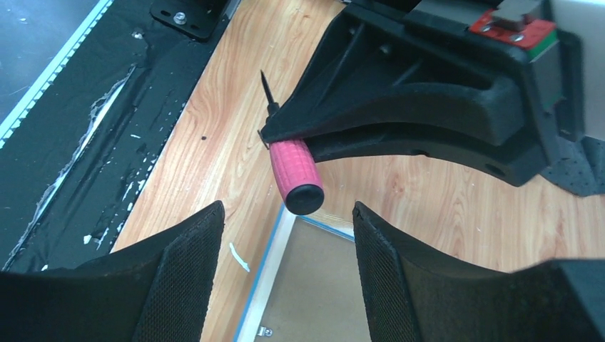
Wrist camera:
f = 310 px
Can you estimate how far the point at 280,157 is from the point at 348,197 in mm? -> 224
What is the Euclidean distance between the point at 410,163 and the point at 459,117 in mm? -> 333
distance camera the point at 410,163
In mm, please. -> 413
